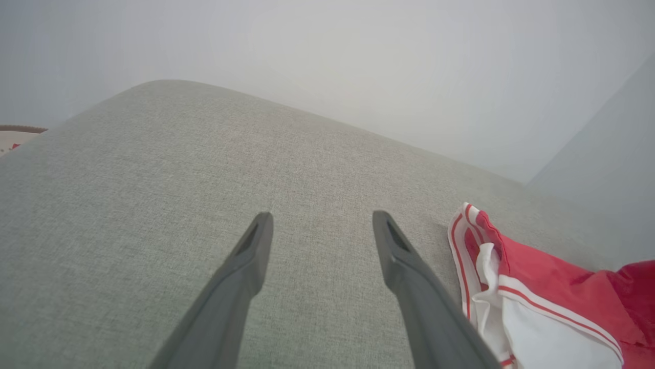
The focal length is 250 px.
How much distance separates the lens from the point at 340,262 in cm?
22.0

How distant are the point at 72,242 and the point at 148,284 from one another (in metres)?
0.068

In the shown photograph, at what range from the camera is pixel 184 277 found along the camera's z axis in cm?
17.9

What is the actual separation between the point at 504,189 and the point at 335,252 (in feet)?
1.175

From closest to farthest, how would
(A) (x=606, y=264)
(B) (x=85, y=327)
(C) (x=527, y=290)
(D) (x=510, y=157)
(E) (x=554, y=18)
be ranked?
1. (B) (x=85, y=327)
2. (C) (x=527, y=290)
3. (A) (x=606, y=264)
4. (E) (x=554, y=18)
5. (D) (x=510, y=157)

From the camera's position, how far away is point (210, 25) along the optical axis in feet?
1.845

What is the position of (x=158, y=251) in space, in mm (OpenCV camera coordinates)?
(-130, 58, 187)

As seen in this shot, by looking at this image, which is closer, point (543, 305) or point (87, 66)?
point (543, 305)

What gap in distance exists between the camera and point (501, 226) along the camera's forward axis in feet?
1.064

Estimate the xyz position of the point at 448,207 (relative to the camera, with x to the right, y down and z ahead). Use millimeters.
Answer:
(155, 42, 322)

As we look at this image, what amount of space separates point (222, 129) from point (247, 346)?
25.8 cm

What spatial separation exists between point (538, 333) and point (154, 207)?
0.338 metres

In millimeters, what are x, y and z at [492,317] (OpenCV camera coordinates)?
(136, 118, 202)

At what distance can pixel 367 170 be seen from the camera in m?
0.336

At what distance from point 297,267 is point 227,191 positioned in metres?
0.102

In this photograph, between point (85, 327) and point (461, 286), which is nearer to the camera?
point (85, 327)

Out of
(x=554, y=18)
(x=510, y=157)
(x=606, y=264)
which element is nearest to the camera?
(x=606, y=264)

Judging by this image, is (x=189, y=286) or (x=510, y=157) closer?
(x=189, y=286)

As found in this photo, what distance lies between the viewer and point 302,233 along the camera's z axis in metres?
0.231

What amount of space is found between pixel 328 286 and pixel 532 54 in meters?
0.668

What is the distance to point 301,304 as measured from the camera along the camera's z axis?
188mm

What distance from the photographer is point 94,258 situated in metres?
0.172

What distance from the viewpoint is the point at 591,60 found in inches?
20.86
